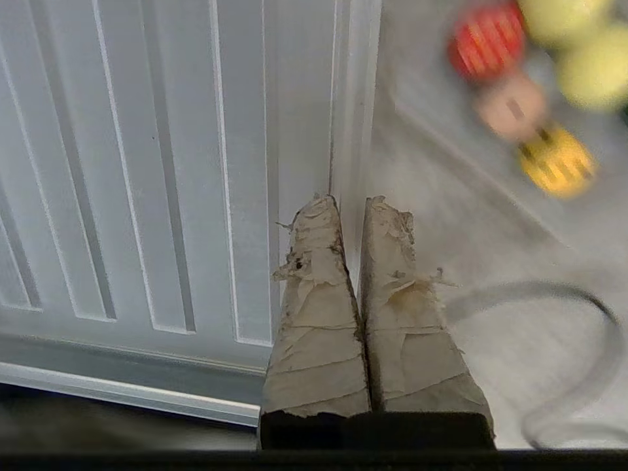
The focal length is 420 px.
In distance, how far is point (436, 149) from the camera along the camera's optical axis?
16.46 inches

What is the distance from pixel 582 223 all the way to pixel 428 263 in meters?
0.17

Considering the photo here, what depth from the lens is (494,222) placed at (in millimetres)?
458

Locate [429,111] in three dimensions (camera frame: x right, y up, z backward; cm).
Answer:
(11.0, 11.8, -39.9)

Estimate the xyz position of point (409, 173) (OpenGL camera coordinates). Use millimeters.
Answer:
(98, 64, -434)

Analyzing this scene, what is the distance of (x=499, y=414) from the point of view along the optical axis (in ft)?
2.06

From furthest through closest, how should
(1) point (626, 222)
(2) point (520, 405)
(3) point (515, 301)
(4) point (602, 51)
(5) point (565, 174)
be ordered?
(2) point (520, 405) → (3) point (515, 301) → (1) point (626, 222) → (5) point (565, 174) → (4) point (602, 51)

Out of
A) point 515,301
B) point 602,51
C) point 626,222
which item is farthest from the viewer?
point 515,301

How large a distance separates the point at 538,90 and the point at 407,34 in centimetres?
12.1

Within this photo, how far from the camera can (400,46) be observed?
0.37 metres

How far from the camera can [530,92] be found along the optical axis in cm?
34.2

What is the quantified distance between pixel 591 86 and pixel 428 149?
142mm

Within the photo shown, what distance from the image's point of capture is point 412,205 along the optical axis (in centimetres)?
45.0

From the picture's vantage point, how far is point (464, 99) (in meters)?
0.39

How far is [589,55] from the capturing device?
31.8 centimetres

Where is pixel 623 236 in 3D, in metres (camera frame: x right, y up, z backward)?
(0.339, -0.001, -0.457)

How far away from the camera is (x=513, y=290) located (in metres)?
0.51

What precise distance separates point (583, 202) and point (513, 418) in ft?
1.23

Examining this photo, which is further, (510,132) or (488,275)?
(488,275)

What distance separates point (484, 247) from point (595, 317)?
187 mm

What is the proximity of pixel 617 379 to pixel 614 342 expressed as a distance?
0.08m

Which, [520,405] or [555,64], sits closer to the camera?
[555,64]

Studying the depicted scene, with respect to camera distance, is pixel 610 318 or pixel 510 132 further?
pixel 610 318
